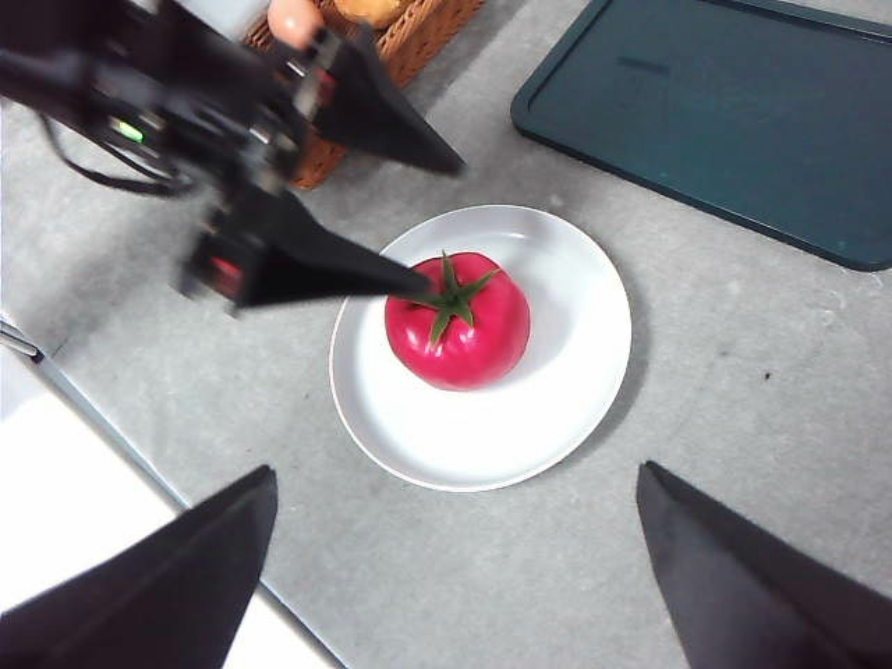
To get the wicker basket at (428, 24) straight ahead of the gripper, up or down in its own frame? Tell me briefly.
It's up in the gripper's frame.
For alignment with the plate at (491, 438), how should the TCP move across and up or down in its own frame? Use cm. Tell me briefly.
The gripper should go 1.9 cm right and 11.5 cm down.
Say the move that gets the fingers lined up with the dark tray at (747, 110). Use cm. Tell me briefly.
The offset is 18.3 cm right and 5.8 cm up.
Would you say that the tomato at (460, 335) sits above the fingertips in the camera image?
Yes.
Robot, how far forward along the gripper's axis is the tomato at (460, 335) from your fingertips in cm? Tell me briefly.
20.0 cm along the approach axis.
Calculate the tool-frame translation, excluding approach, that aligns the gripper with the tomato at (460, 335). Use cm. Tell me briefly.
The gripper should go 0.1 cm right and 4.8 cm down.
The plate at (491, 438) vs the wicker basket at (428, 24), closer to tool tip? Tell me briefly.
The plate is closer.
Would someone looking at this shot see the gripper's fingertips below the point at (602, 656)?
No.
